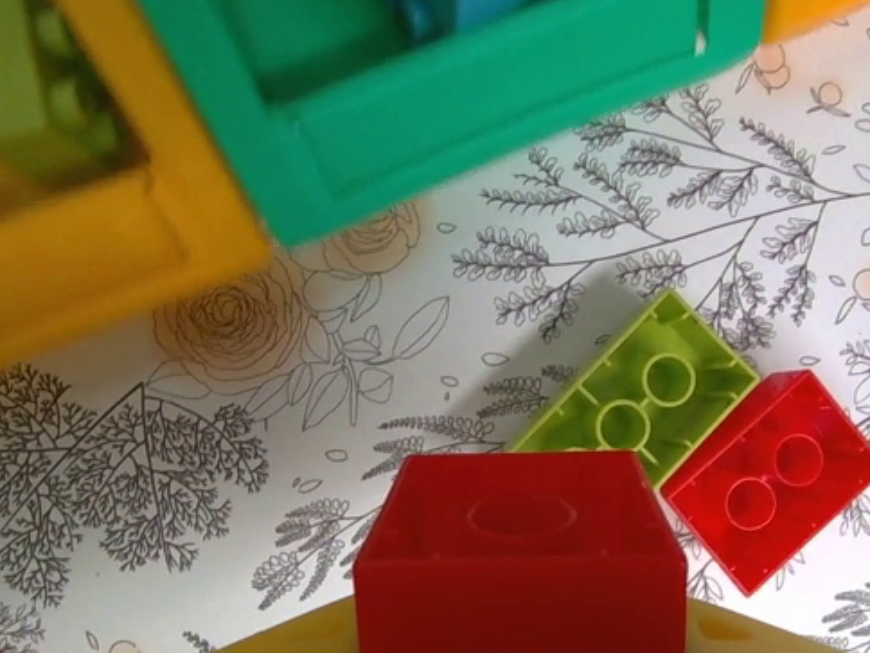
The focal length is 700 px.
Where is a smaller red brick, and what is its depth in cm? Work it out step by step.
Pixel: (775, 481)
Edges: (701, 540), (842, 409)
Apparent size = √((842 - 701)² + (540 - 409)²) = 192 px
Physical size ≈ 4.7 cm
Depth = focal length · physical size / apparent size = 700 · 4.7 / 192 = 17.1 cm
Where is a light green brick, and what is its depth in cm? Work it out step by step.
Pixel: (639, 394)
Edges: (592, 367), (686, 454)
Apparent size = √((686 - 592)² + (454 - 367)²) = 128 px
Physical size ≈ 3.1 cm
Depth = focal length · physical size / apparent size = 700 · 3.1 / 128 = 17.0 cm
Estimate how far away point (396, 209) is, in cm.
18.4
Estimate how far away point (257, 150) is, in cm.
13.6
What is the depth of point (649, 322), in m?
0.174
